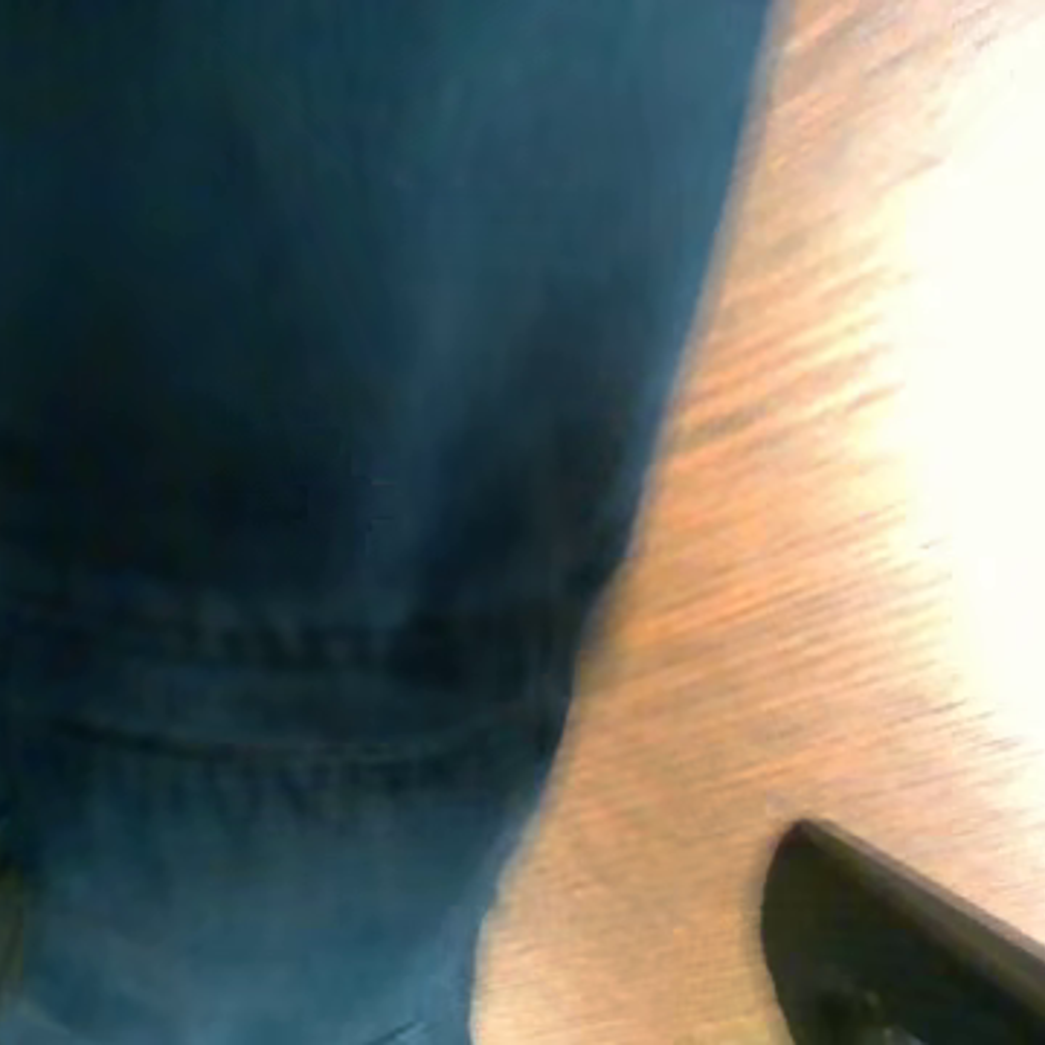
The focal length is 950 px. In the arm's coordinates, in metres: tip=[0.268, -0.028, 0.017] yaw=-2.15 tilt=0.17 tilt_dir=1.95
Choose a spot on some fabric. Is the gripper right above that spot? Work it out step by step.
Fabric: at (76, 346)
Going straight down, the gripper lands at: (408, 677)
Offset right in the image ≈ -0.035 m
Offset up in the image ≈ 0.043 m
Image right, in the arm's axes = (cos(yaw), sin(yaw)) = (cos(-2.15), sin(-2.15)) = (-0.547, -0.837)
Image up, in the arm's axes = (-sin(yaw), cos(yaw)) = (0.837, -0.547)
Move = offset right × image right + offset up × image up = -0.035 × (-0.547, -0.837) + 0.043 × (0.837, -0.547) = (0.055, 0.006) m
Goal = tip + move = (0.268, -0.028) + (0.055, 0.006) = (0.323, -0.022) m
Length of the move = √(0.055² + 0.006²) = 0.055 m
Lined up (within 0.02 m)? 0.055 ≥ 0.02, so no
